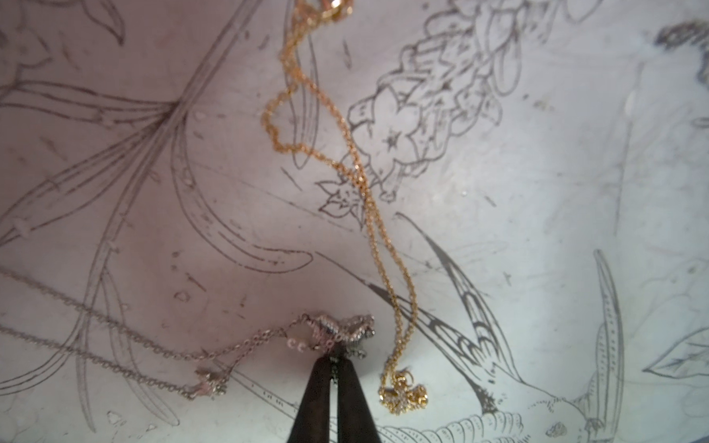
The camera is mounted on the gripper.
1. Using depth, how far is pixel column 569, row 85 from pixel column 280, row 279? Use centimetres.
9.1 cm.
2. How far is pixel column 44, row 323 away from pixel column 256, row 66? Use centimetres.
10.4 cm.
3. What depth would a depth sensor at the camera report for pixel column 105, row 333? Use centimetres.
8.4 cm.
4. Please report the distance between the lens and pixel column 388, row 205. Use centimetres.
7.7 cm.
